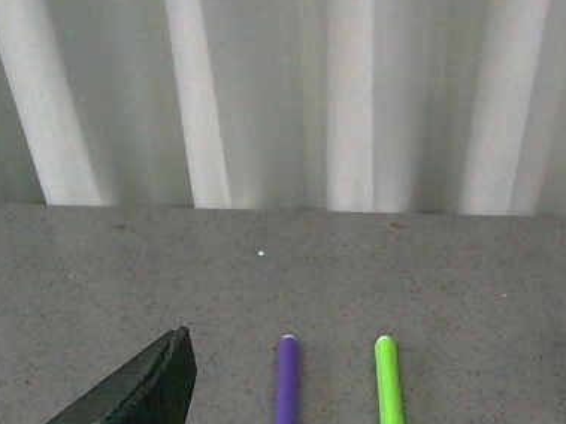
<question>Which way should I jog the tool to line it up with the purple pen, left or right?</question>
<answer>Left</answer>
<question>What depth does the camera see the purple pen at? Roughly is fine.</question>
<answer>42 cm</answer>
<question>Am I supposed to move up or down in my camera frame to point at the purple pen?</question>
<answer>Down</answer>
